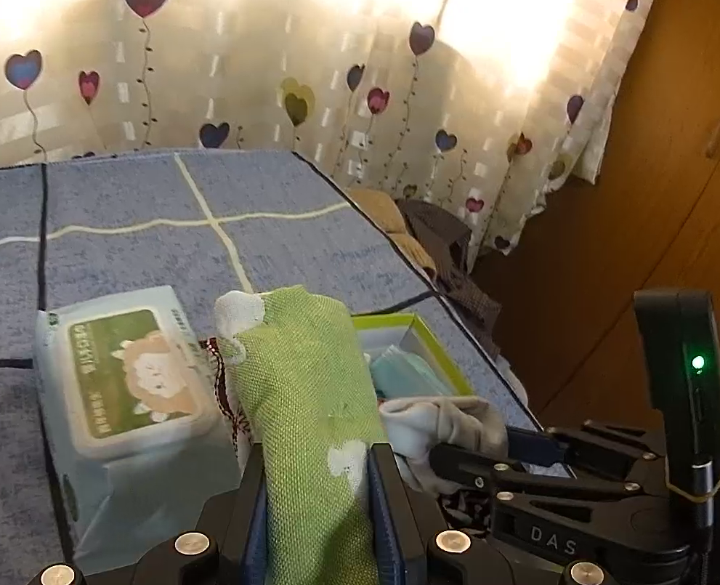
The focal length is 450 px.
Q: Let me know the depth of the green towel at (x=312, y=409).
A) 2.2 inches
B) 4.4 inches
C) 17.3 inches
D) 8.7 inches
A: B) 4.4 inches
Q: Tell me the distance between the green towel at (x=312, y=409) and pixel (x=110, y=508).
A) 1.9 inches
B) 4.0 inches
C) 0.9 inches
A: B) 4.0 inches
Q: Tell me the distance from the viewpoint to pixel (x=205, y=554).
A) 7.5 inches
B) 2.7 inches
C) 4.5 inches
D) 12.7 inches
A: B) 2.7 inches
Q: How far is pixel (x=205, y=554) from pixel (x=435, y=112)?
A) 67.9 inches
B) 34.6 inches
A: B) 34.6 inches
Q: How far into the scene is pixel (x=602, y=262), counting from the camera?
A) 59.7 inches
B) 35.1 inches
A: B) 35.1 inches
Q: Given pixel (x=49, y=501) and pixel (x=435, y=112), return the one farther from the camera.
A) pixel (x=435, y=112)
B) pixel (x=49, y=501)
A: A) pixel (x=435, y=112)
